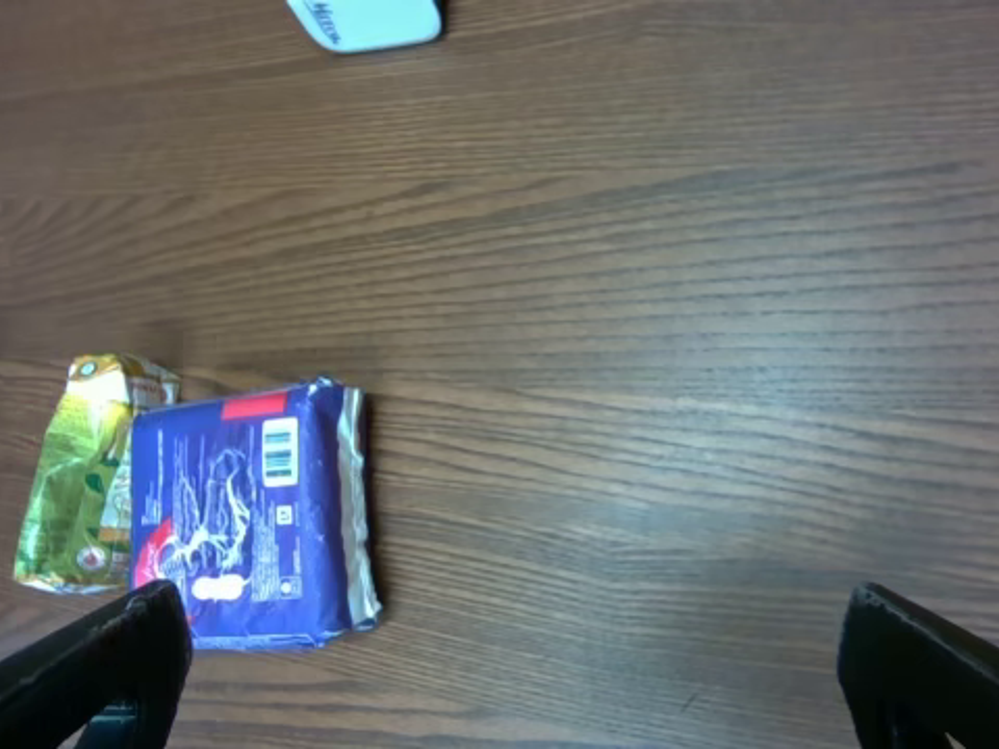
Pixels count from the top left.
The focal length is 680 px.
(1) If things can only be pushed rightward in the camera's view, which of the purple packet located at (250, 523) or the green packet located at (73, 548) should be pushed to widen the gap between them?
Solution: The purple packet.
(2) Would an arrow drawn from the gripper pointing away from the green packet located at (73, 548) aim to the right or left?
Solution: Right.
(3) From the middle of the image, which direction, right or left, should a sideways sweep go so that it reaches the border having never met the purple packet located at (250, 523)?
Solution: Right.
